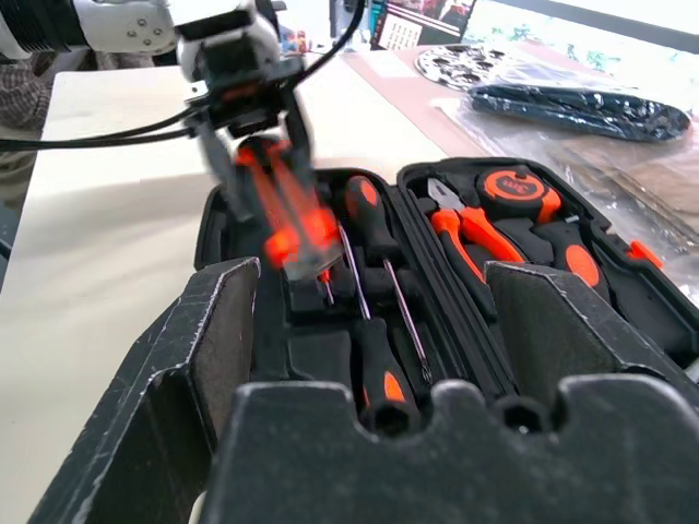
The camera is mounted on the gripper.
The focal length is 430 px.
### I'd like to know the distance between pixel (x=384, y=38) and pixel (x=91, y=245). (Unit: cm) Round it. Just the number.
94

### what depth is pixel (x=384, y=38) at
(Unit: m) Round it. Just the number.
1.05

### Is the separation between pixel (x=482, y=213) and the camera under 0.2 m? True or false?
False

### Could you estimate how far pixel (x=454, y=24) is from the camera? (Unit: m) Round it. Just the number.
0.87

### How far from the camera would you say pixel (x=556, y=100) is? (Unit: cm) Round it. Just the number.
47

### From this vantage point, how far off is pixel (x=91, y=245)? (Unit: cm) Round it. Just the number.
32

